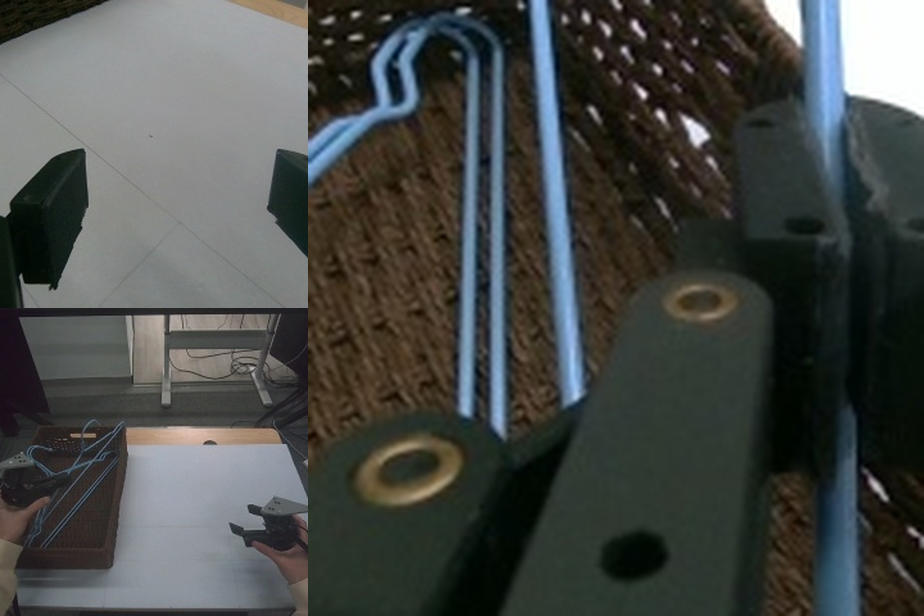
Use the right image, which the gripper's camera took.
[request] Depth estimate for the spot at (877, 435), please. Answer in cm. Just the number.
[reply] 8.9
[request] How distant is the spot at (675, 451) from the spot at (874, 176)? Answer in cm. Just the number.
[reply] 4.7
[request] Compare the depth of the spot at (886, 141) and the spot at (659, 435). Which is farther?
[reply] spot at (886, 141)
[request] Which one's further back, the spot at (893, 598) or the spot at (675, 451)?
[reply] spot at (893, 598)
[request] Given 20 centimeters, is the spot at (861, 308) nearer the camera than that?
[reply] yep
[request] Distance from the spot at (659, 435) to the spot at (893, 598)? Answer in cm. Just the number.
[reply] 21.9
